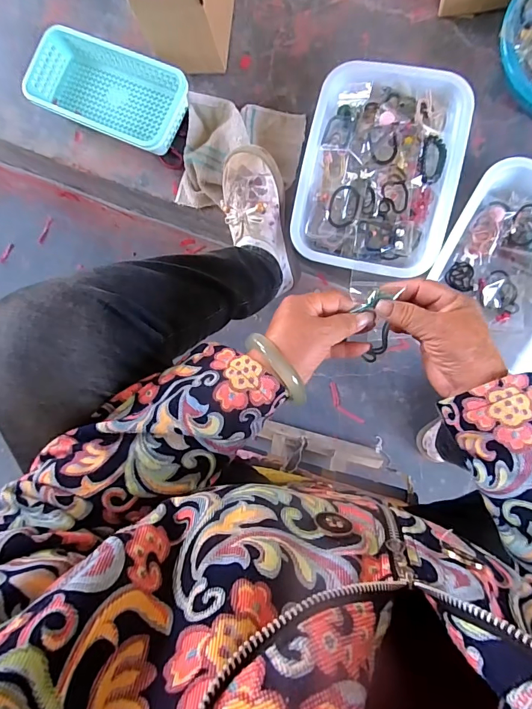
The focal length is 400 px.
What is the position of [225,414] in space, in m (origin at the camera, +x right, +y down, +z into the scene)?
(-0.032, 0.048, 0.314)

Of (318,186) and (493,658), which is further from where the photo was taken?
(318,186)

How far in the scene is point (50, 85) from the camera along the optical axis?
67.3 cm

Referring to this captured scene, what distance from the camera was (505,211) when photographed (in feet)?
1.892

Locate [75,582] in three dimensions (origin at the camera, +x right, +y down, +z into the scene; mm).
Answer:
(-86, 103, 181)

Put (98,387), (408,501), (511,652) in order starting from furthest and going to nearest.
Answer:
1. (408,501)
2. (98,387)
3. (511,652)

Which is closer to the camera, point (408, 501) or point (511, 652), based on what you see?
point (511, 652)

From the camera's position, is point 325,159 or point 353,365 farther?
point 353,365

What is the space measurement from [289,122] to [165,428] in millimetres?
566

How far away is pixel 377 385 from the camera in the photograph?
2.669 feet

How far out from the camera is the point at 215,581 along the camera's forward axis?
0.199 metres

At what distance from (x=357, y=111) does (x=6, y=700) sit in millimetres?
681

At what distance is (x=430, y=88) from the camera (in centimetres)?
56.0

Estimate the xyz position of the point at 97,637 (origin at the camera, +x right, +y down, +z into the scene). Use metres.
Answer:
(-0.071, 0.118, 0.167)

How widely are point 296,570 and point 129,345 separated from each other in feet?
0.764

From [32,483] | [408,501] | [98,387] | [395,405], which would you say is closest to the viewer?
[32,483]

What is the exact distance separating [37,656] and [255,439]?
2.261ft

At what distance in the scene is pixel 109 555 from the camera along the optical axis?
197 millimetres

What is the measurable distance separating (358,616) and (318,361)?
0.675ft

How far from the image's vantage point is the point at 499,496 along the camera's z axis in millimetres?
320

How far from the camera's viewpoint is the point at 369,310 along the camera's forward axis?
14.23 inches

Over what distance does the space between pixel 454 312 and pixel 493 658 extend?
25.3 cm

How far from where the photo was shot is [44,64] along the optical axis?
657 mm
